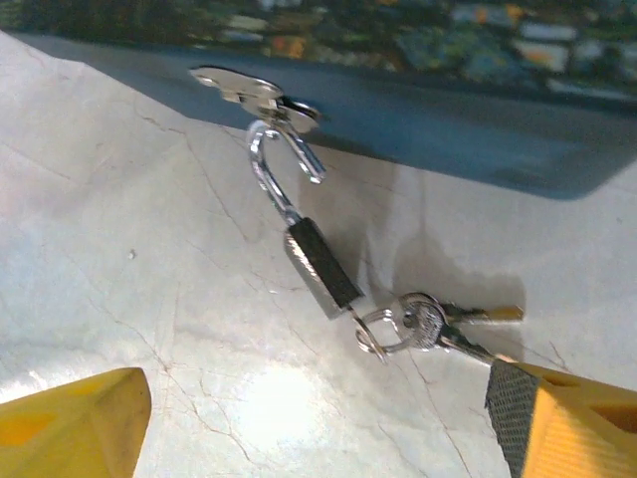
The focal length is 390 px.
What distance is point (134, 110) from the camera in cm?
18.7

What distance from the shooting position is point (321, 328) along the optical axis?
14.2cm

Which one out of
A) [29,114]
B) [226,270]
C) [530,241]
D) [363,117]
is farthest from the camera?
[29,114]

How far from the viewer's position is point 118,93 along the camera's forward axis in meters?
0.193

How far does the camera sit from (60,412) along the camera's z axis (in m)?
0.069

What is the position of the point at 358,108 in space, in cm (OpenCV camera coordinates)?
(1.0, -2.8, 8.3)

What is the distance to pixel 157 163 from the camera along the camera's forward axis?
17.9 cm

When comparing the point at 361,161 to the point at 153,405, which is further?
the point at 153,405

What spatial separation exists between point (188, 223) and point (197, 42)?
0.337ft

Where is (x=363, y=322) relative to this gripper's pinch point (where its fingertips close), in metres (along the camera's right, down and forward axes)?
(0.016, -0.007, 0.043)

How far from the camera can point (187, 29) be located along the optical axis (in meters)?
0.078

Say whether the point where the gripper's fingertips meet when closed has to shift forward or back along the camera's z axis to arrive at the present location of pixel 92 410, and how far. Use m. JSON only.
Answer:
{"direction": "back", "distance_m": 0.021}

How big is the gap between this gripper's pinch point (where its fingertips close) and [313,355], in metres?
0.050

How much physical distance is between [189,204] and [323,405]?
3.90 inches

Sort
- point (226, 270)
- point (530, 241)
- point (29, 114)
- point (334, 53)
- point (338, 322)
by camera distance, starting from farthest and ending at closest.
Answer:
point (29, 114) → point (226, 270) → point (338, 322) → point (530, 241) → point (334, 53)

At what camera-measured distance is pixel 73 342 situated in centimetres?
19.2

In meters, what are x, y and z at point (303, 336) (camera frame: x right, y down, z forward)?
(-0.004, 0.035, 0.144)

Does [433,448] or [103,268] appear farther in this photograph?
[103,268]

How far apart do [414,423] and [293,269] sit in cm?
6.7

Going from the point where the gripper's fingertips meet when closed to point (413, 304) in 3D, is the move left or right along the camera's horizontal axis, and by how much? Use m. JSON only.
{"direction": "right", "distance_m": 0.031}

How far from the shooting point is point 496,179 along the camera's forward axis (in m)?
0.113

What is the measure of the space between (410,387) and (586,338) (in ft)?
0.175

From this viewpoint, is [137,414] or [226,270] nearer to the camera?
[137,414]

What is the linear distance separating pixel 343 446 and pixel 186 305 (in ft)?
0.276

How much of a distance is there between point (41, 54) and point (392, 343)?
24.6 centimetres

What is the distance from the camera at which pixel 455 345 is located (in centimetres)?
12.3

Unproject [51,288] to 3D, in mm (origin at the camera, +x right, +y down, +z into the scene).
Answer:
(-137, 25, 202)
